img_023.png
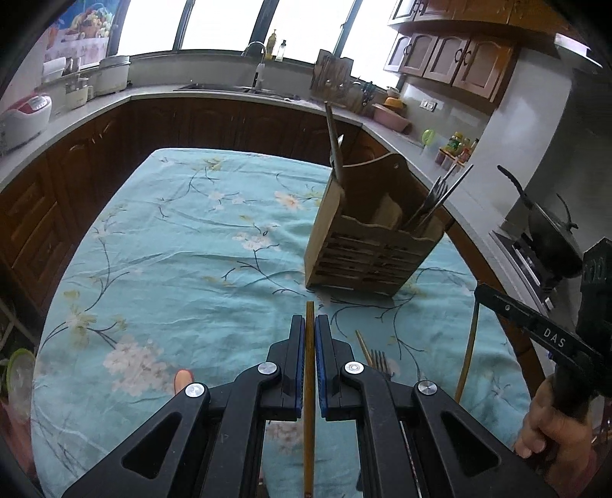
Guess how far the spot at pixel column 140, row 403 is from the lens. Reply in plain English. By my estimate, the spot at pixel column 140, row 403 is 170 mm from the camera.
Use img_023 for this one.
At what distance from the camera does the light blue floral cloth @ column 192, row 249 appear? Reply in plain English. The light blue floral cloth @ column 192, row 249 lies at roughly 331 mm from the camera.
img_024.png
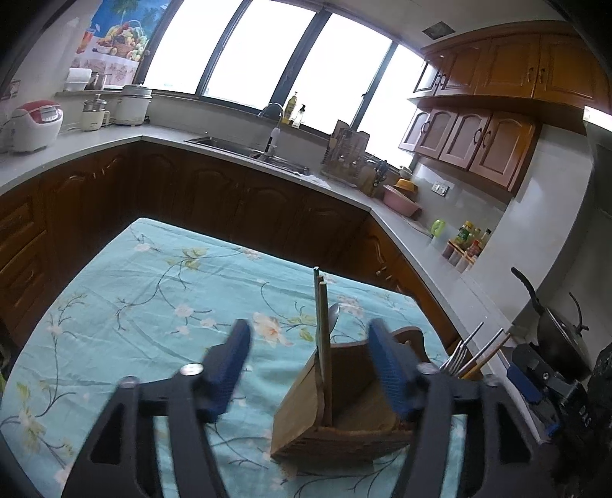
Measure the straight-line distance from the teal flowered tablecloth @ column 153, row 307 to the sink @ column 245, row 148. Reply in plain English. The sink @ column 245, row 148 lies at a distance from the teal flowered tablecloth @ column 153, row 307 of about 1796 mm.
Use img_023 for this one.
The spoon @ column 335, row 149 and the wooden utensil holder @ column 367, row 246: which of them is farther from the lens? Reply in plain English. Measured from the camera, the farther of the spoon @ column 335, row 149 and the wooden utensil holder @ column 367, row 246 is the wooden utensil holder.
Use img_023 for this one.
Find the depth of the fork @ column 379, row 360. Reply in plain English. The distance between the lens and the fork @ column 379, row 360 is 284 mm.
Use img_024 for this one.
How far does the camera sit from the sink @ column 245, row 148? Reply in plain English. Looking through the camera, the sink @ column 245, row 148 is about 1775 mm away.
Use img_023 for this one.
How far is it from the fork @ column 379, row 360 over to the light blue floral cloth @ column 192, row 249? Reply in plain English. The segment joining the fork @ column 379, row 360 and the light blue floral cloth @ column 192, row 249 has a length of 309 mm.
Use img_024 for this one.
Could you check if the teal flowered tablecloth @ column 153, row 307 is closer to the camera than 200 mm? No.
